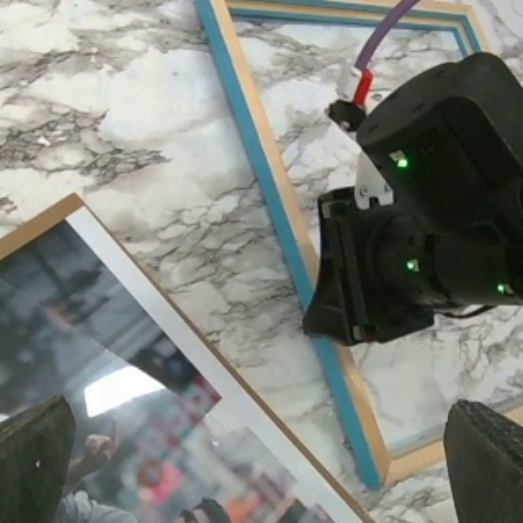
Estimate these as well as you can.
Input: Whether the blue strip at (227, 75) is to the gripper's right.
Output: no
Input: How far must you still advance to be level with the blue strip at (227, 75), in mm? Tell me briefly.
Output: The approach-axis offset between the TCP and the blue strip at (227, 75) is 424 mm.
